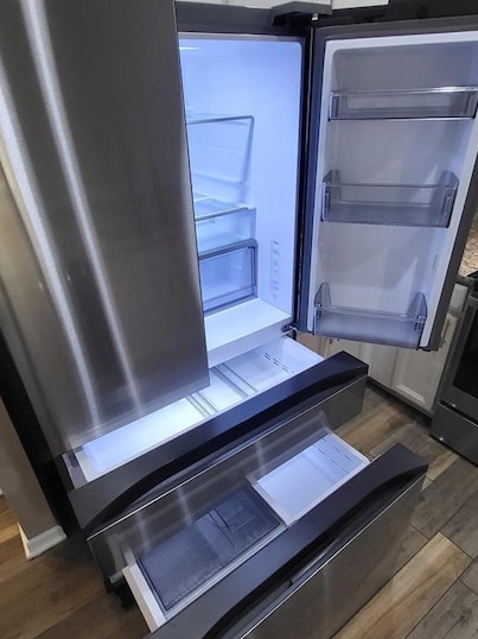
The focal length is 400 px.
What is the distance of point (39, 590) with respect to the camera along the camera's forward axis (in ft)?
4.58

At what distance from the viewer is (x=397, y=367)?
79.6 inches

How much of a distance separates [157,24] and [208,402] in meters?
0.95

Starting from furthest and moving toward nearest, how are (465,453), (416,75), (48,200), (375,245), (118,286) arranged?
(465,453) > (375,245) > (416,75) > (118,286) > (48,200)

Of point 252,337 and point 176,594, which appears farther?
point 252,337

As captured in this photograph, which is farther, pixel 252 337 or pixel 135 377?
pixel 252 337

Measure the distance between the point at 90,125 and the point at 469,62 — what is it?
39.1 inches

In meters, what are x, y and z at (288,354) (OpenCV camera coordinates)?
(0.18, 0.13, 1.43)

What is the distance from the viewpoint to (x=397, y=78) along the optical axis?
46.4 inches

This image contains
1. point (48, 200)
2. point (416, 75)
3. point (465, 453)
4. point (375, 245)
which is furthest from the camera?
point (465, 453)

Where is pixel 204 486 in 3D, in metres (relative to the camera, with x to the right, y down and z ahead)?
(-0.08, 0.41, 0.96)

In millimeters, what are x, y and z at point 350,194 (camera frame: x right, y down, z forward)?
(376, -418, 1371)

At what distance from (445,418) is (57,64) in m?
1.94

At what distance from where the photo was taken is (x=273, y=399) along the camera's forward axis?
3.56 feet

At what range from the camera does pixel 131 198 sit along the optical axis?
886mm

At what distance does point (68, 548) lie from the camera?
1.52 m

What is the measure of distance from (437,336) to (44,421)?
1.24 meters

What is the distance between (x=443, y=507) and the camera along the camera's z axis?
64.8 inches

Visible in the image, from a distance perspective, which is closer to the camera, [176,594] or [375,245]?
[176,594]

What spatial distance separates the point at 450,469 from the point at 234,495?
1.08 meters

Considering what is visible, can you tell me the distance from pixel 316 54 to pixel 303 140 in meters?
0.21

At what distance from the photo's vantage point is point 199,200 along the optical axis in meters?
1.59

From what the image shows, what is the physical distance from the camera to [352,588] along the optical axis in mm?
1108
